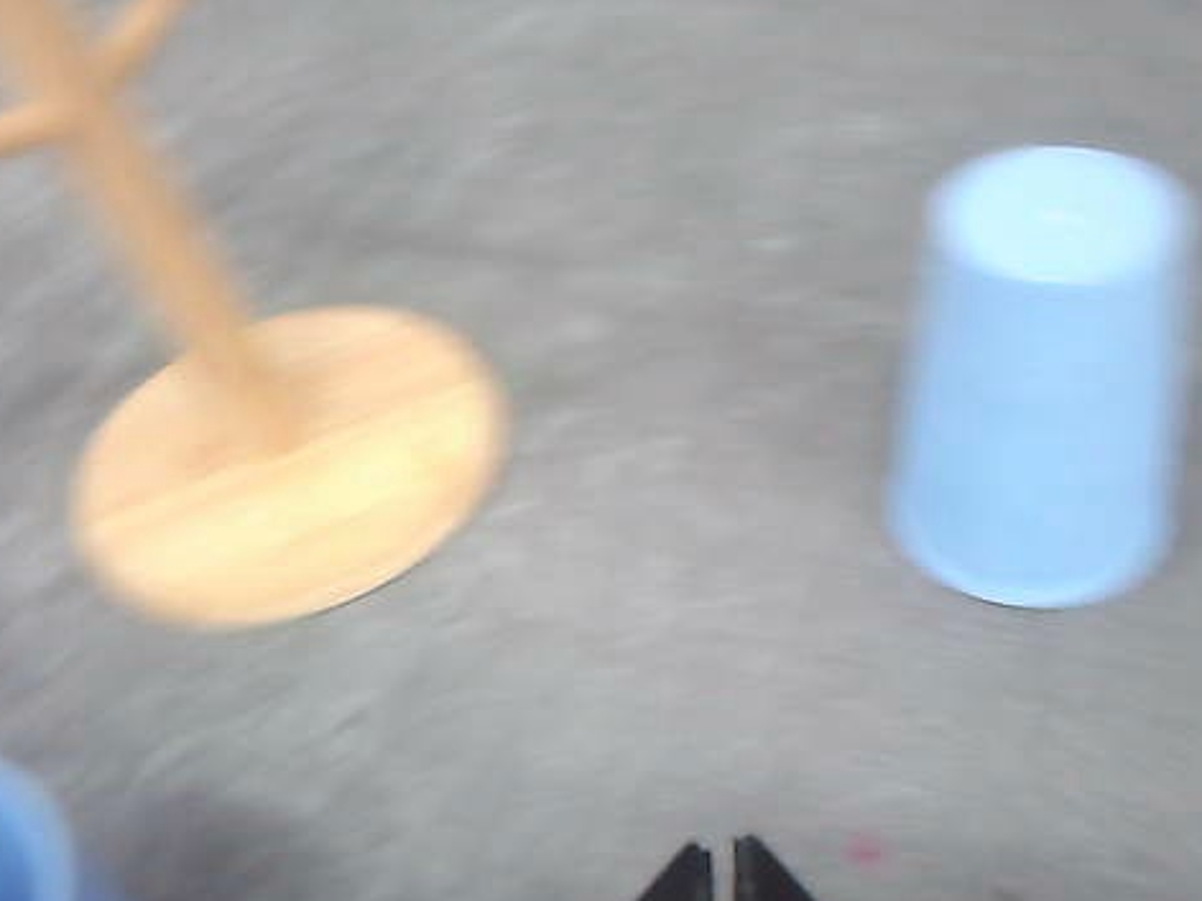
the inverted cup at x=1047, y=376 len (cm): 12.8
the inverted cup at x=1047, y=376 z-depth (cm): 29.3
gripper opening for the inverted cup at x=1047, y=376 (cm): 7.5
